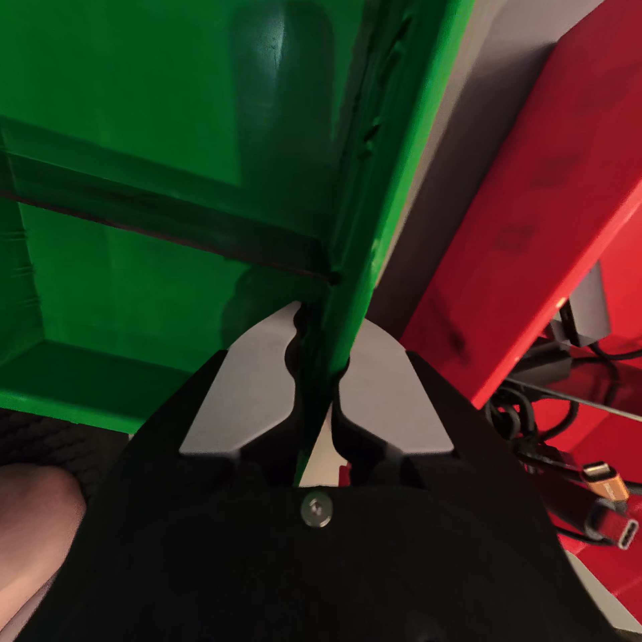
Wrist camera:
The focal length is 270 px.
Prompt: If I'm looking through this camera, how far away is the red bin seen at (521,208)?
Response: 105mm.

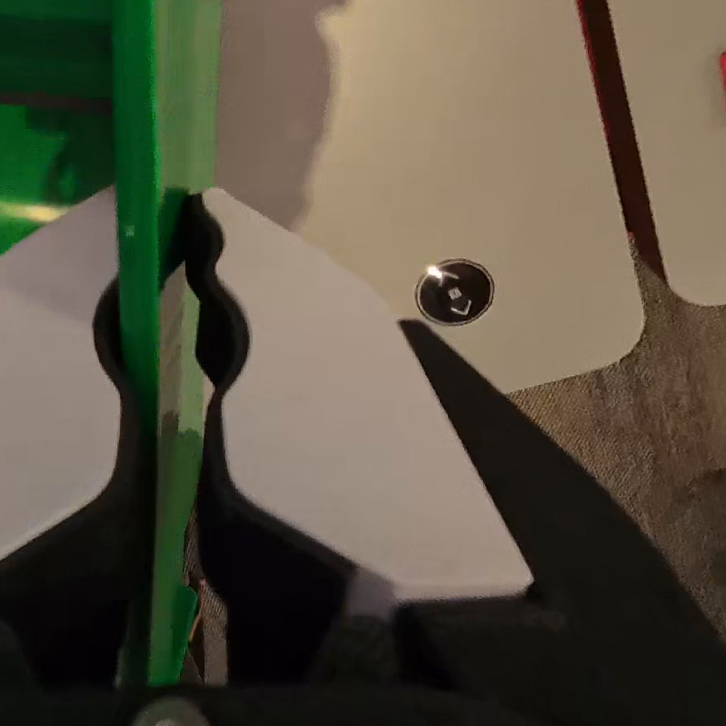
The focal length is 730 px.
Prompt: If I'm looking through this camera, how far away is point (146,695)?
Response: 55mm.

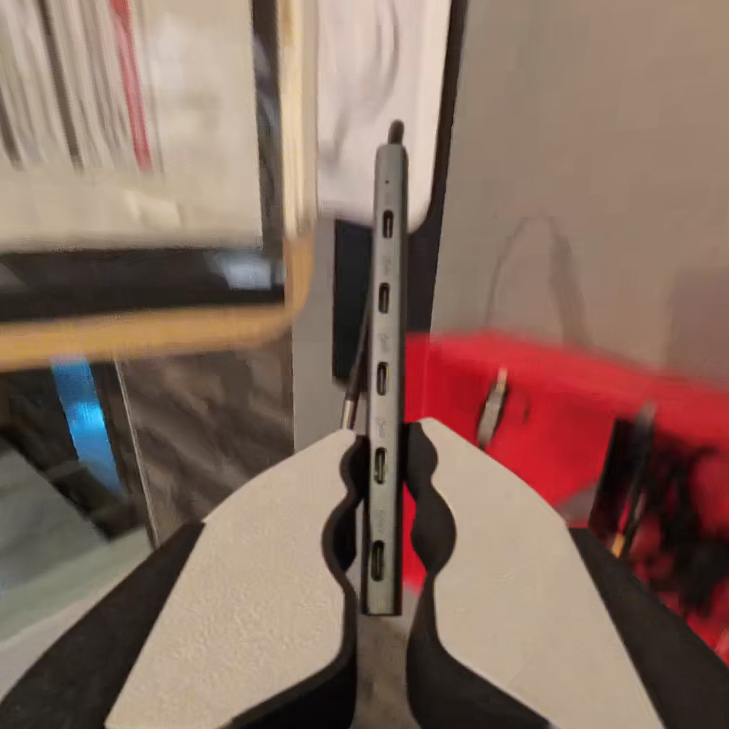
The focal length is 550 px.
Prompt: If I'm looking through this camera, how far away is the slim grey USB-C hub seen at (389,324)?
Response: 135mm.

